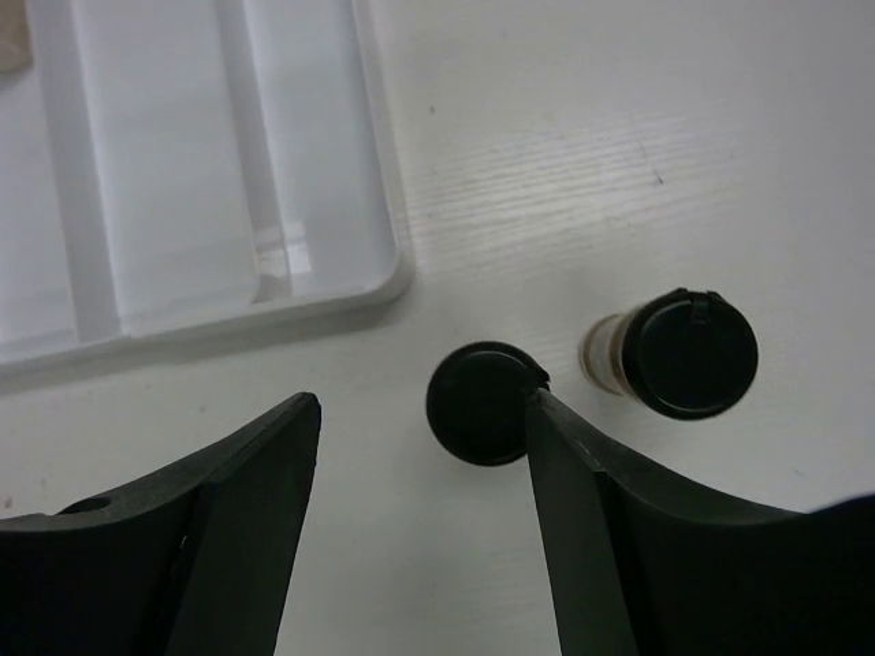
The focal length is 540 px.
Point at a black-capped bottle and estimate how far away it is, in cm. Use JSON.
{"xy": [481, 402], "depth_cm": 17.3}
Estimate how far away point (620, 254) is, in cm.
27.1
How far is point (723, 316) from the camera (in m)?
0.17
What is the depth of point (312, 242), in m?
0.29
